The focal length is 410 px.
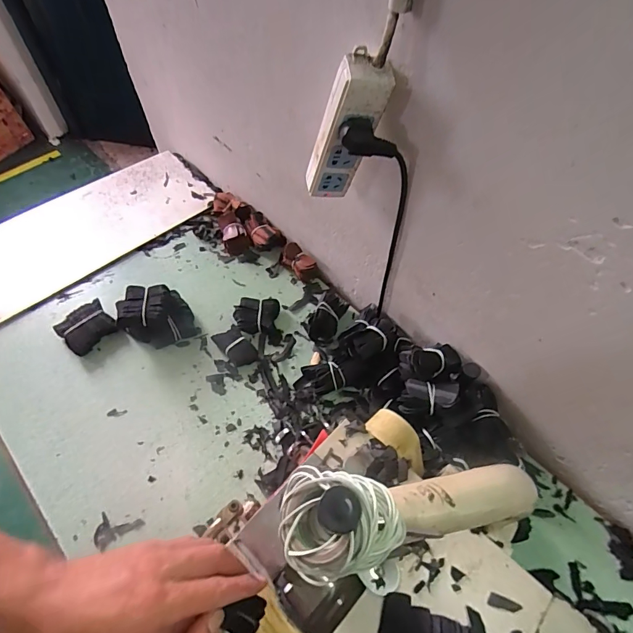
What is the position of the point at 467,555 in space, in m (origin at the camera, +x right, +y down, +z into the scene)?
(0.145, 0.229, 0.390)

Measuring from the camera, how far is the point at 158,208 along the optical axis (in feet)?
2.730

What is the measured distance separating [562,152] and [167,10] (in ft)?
2.081

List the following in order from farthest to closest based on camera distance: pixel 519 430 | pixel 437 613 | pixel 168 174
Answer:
pixel 168 174
pixel 519 430
pixel 437 613

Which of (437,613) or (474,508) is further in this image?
(437,613)

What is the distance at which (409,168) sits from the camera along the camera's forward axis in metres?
0.466

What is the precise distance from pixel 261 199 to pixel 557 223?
1.738ft

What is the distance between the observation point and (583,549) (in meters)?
0.525

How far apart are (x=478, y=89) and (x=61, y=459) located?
671 mm

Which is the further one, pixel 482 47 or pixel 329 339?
pixel 329 339

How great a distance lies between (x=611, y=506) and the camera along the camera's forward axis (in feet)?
1.765

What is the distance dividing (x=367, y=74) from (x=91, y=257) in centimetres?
60.3

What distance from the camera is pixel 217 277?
2.467 feet

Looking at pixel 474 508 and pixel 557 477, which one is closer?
pixel 474 508

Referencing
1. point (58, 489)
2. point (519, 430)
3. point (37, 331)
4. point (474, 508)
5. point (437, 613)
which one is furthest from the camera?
point (37, 331)

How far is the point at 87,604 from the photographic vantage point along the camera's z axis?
268 mm

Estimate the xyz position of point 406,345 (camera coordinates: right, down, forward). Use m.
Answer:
(0.143, 0.047, 0.648)

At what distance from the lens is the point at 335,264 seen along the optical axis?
704 millimetres

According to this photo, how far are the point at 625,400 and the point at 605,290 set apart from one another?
0.466 feet

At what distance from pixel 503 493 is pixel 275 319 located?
0.455 metres

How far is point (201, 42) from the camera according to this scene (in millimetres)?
660

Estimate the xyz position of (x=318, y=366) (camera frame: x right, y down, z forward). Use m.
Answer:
(0.003, 0.077, 0.624)

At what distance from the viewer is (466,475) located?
13.08 inches
